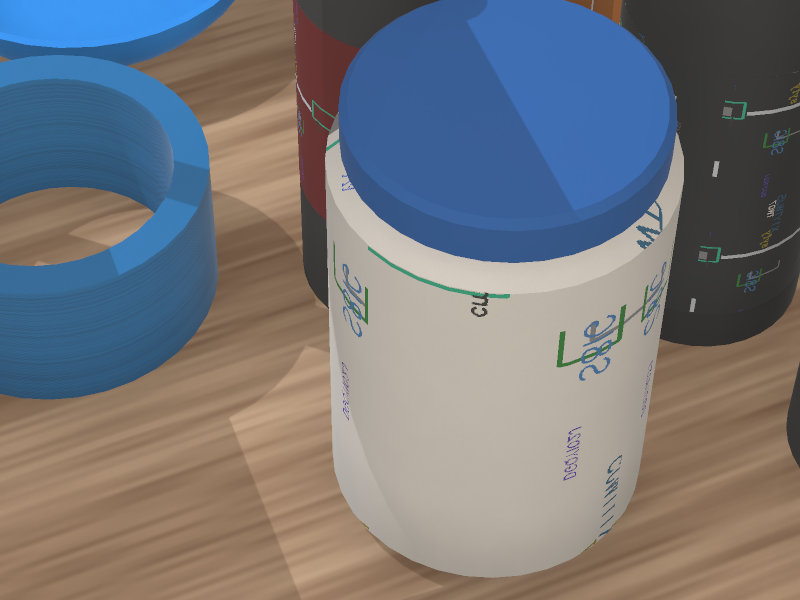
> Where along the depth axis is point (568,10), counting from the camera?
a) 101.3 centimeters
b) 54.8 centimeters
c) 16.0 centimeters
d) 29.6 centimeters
b) 54.8 centimeters
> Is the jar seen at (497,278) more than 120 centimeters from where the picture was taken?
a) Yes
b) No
b) No
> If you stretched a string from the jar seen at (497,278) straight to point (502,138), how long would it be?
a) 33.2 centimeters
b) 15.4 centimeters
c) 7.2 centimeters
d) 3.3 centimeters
d) 3.3 centimeters
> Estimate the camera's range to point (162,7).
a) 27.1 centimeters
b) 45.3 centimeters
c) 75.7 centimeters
c) 75.7 centimeters
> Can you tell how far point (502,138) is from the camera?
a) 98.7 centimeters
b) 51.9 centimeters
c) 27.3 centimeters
b) 51.9 centimeters
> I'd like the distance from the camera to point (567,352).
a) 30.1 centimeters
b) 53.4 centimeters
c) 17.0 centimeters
b) 53.4 centimeters
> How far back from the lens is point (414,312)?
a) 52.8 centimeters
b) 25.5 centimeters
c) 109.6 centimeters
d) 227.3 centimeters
a) 52.8 centimeters
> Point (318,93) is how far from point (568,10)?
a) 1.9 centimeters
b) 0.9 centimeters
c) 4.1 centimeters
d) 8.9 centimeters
d) 8.9 centimeters
